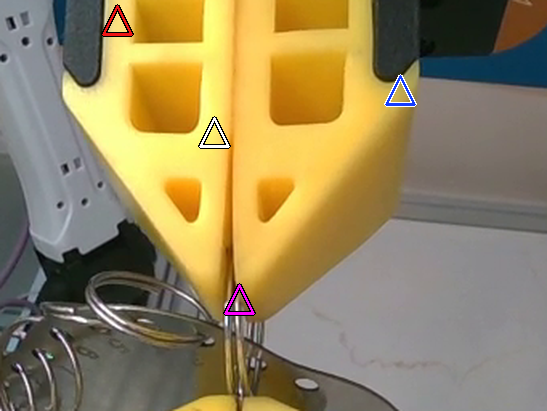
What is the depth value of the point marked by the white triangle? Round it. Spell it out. Three inches
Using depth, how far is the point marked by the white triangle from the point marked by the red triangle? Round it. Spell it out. One inch
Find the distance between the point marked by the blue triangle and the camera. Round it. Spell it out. Three inches
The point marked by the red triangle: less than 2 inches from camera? No
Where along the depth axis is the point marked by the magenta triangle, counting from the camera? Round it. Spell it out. Three inches
